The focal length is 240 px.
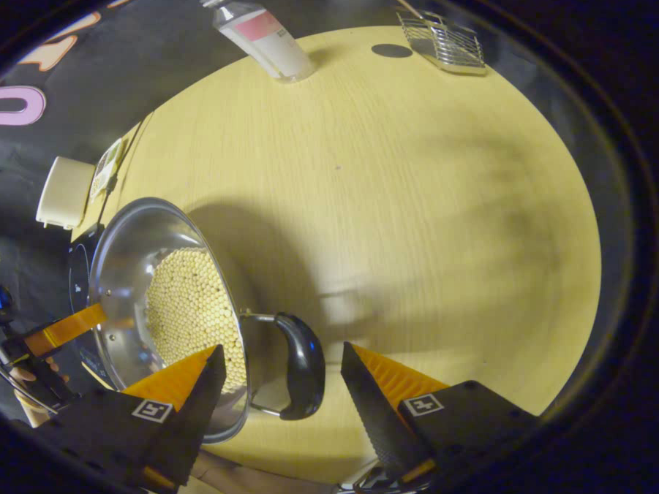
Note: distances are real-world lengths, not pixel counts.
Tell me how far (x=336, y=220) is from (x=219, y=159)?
0.172 m

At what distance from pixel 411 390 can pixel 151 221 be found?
276mm

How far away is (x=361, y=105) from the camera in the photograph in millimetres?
207

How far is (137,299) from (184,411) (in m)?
0.281

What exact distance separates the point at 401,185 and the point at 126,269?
338mm

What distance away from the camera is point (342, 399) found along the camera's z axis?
17.6 cm

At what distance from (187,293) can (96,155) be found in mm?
691

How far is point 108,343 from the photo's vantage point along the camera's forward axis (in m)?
0.189

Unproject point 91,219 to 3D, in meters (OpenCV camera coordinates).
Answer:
(-0.587, -0.088, 0.358)

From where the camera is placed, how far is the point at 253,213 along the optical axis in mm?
225

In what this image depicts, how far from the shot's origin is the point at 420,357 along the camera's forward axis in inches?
6.59

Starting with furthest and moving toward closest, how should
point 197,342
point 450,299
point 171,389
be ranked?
point 197,342 → point 450,299 → point 171,389

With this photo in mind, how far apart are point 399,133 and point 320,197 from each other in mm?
108

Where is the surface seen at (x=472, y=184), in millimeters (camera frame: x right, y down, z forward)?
(131, -61, 173)

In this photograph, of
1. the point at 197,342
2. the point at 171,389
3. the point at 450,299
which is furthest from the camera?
the point at 197,342

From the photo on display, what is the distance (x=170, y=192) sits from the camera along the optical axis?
10.35 inches

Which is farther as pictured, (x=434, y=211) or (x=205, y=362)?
(x=434, y=211)

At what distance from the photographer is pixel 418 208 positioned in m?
0.185

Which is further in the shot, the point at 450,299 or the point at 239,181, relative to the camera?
the point at 239,181

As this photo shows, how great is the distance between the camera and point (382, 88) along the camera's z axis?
0.202 metres

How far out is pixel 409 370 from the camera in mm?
105

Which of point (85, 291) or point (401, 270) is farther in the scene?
point (85, 291)

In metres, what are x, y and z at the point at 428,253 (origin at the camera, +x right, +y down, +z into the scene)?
(0.082, 0.005, 0.179)
